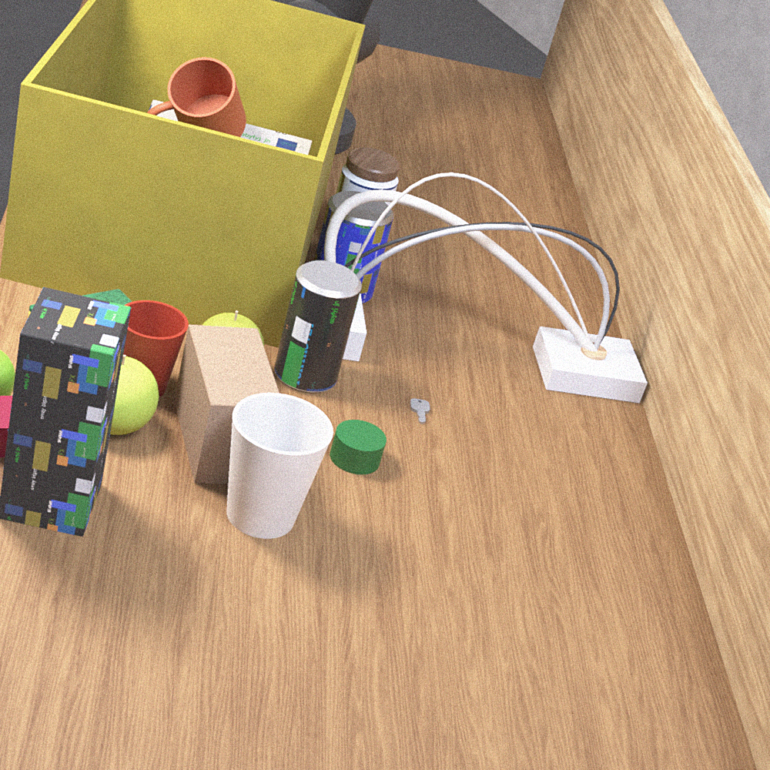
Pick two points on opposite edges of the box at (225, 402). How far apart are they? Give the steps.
True size ≈ 15.2 cm
Opposite edges: (221, 483), (230, 327)
Size in pixels = √((230 - 221)² + (483 - 327)²) = 156 px
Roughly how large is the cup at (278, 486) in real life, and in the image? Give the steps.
True size ≈ 12.7 cm
Opposite edges: (275, 538), (284, 394)
Size in pixels = √((284 - 275)² + (538 - 394)²) = 144 px
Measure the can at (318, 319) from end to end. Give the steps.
True size ≈ 13.3 cm
Opposite edges: (301, 391), (333, 263)
Size in pixels = √((333 - 301)² + (391 - 263)²) = 132 px
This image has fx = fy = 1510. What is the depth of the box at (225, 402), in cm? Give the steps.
Depth = focal length × true size / size in pixels = 1510 × 15.2 / 156 = 147.1 cm
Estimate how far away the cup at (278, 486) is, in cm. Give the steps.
Depth = focal length × true size / size in pixels = 1510 × 12.7 / 144 = 133.2 cm
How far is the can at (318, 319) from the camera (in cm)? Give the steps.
Depth = focal length × true size / size in pixels = 1510 × 13.3 / 132 = 152.1 cm
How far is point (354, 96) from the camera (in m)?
2.188
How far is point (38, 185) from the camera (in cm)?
151.4
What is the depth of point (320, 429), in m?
1.324
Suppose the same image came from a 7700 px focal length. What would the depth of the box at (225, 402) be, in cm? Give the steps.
Depth = focal length × true size / size in pixels = 7700 × 15.2 / 156 = 750.3 cm
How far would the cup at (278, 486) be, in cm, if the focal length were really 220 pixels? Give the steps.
Depth = focal length × true size / size in pixels = 220 × 12.7 / 144 = 19.4 cm
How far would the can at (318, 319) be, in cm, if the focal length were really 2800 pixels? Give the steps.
Depth = focal length × true size / size in pixels = 2800 × 13.3 / 132 = 282.1 cm
